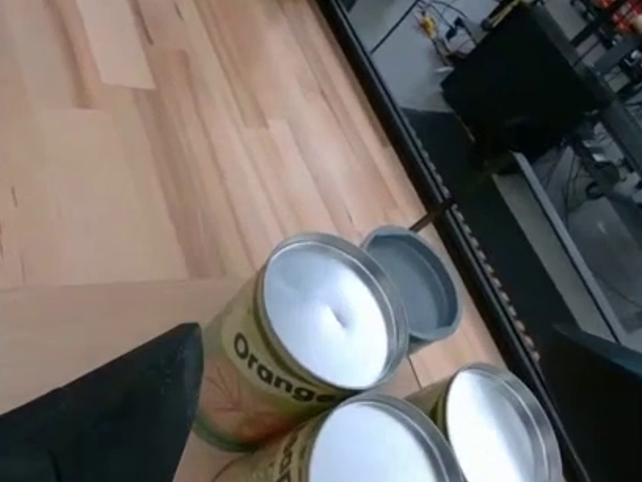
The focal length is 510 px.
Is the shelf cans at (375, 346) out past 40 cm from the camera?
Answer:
No.
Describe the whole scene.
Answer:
Three cans with shiny metal tops stand together on a light wooden surface, next to a round grey dish-like object. Dark gripper fingers reach in from the lower left and right. Beyond the dark edge of the surface, there is a cluttered area with cables and black equipment.
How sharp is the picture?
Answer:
Somewhat soft and low resolution.
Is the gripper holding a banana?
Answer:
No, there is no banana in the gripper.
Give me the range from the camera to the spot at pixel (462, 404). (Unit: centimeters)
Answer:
Around 20.9 cm.
